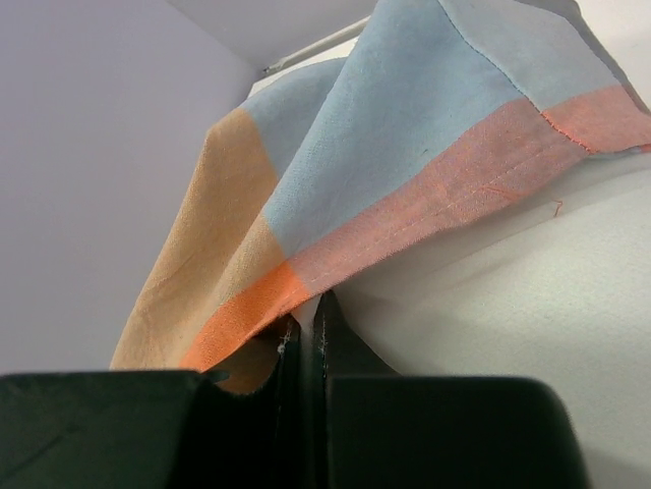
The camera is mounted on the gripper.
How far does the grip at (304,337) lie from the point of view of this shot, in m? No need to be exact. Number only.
0.10
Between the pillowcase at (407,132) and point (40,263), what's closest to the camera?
pillowcase at (407,132)
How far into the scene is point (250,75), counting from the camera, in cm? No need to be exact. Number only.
82
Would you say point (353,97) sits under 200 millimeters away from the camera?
Yes
